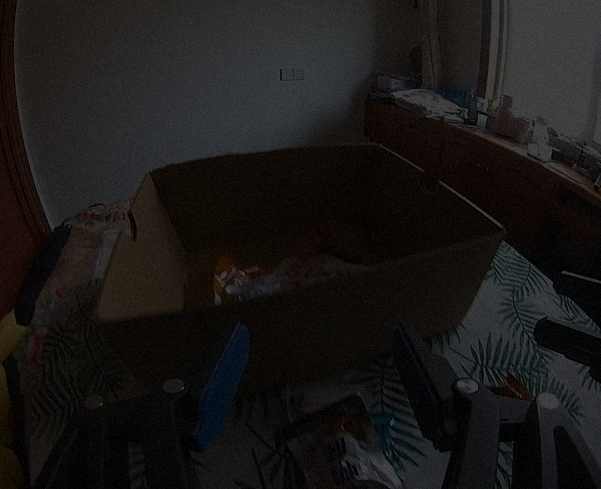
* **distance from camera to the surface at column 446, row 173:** 148 cm
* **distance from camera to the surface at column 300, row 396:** 21 cm
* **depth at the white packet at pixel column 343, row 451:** 16 cm
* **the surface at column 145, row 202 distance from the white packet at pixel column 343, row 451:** 28 cm
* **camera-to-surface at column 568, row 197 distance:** 85 cm
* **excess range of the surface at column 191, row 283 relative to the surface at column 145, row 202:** 6 cm
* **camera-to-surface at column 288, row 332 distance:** 18 cm
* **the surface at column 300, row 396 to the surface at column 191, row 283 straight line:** 19 cm
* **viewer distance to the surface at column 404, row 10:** 163 cm
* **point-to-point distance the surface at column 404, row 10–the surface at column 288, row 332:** 250 cm
